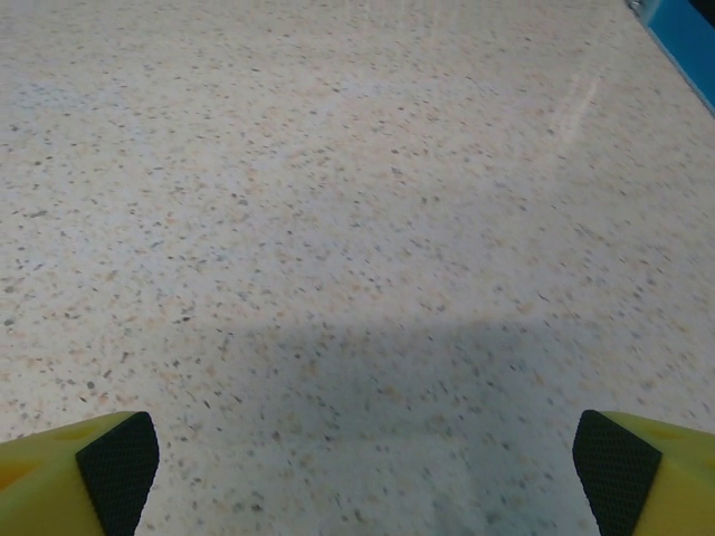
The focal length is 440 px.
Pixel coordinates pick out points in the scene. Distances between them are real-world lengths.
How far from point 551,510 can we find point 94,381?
18.0cm

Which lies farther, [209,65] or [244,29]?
[244,29]

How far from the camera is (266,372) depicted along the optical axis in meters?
0.178

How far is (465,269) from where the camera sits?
0.209 metres

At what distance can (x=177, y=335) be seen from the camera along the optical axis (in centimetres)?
18.5

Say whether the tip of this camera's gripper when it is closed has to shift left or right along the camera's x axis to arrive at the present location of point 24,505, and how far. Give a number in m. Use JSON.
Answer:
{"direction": "left", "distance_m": 0.047}

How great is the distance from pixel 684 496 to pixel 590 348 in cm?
13.7

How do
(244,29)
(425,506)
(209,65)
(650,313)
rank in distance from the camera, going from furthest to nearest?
(244,29) → (209,65) → (650,313) → (425,506)

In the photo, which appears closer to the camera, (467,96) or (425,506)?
(425,506)

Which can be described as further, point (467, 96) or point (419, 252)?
point (467, 96)

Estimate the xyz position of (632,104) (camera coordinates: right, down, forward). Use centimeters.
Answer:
(18.2, -11.2, 28.8)

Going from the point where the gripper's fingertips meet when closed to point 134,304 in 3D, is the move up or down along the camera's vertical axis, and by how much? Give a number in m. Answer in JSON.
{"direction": "up", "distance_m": 0.021}

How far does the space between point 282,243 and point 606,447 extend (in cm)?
16.3

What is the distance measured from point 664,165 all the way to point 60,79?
37.8cm

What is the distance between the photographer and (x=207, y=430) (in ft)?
0.540

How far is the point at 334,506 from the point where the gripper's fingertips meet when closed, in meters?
0.077

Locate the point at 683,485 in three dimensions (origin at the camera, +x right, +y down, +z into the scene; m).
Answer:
(0.047, 0.031, 0.063)

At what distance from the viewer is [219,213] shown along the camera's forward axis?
22.2 cm

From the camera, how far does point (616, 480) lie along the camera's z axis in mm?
79

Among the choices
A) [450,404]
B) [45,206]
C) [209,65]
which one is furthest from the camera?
[209,65]

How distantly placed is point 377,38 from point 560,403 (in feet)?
0.902

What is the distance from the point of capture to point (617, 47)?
32.6 centimetres

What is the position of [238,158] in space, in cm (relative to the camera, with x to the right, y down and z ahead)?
(-6.8, -6.4, 24.5)

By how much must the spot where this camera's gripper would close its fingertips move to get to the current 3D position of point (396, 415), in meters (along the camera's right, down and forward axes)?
(0.013, 0.021, 0.077)

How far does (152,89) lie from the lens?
0.276m

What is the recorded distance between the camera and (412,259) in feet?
0.692

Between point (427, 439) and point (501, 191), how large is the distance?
140 mm
